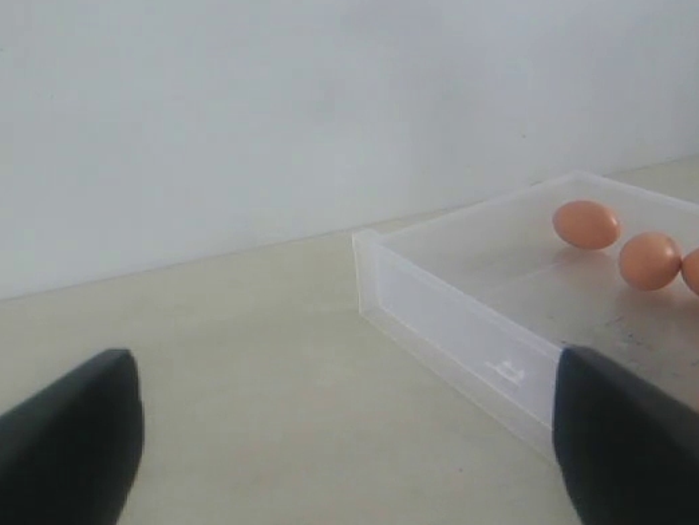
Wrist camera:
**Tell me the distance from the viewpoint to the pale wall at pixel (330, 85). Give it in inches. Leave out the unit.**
24.3

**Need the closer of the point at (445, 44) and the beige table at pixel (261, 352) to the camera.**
beige table at pixel (261, 352)

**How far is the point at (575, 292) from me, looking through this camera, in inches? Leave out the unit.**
20.8

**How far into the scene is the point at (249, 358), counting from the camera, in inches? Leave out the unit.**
20.1

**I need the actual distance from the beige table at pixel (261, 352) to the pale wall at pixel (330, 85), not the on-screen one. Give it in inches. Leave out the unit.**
10.3

